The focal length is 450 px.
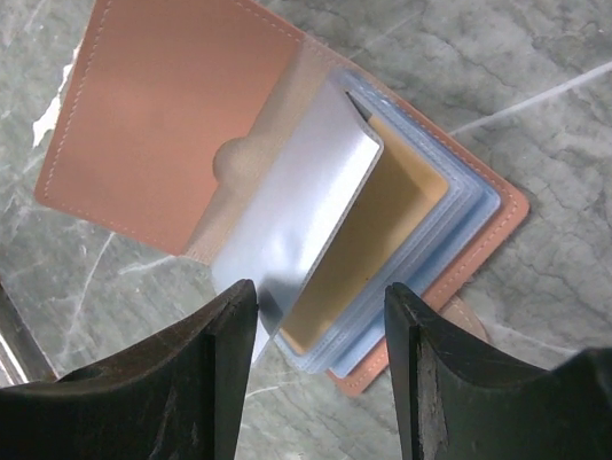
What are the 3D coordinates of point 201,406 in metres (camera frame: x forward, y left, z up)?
(0.089, 0.020, -0.035)

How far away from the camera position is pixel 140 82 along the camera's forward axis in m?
0.150

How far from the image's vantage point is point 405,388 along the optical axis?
0.103m

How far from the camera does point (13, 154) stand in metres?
0.289

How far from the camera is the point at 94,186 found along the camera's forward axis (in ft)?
0.554

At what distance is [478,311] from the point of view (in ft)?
0.505

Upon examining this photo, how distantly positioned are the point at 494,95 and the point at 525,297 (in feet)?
0.220

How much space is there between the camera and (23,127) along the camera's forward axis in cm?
27.9

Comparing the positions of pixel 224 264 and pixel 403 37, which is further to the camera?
pixel 224 264

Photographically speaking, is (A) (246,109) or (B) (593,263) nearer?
(B) (593,263)

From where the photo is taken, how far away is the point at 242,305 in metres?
0.129

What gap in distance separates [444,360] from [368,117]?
0.285ft

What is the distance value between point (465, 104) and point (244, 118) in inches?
2.99

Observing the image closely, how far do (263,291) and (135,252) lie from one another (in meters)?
0.119

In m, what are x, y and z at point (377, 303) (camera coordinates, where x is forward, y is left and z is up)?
(0.155, -0.025, -0.026)

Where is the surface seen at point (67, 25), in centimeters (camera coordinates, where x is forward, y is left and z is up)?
(24.4, 12.5, 10.7)

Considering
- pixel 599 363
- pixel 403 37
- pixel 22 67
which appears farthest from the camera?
pixel 22 67

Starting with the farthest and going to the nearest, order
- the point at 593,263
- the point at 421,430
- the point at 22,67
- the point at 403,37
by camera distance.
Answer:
the point at 22,67
the point at 403,37
the point at 593,263
the point at 421,430

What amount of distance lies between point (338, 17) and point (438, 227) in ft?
0.285

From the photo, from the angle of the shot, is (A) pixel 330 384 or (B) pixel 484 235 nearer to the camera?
(B) pixel 484 235

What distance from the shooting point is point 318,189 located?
5.30 inches

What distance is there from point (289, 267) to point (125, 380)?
7.2cm

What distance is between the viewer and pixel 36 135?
273mm
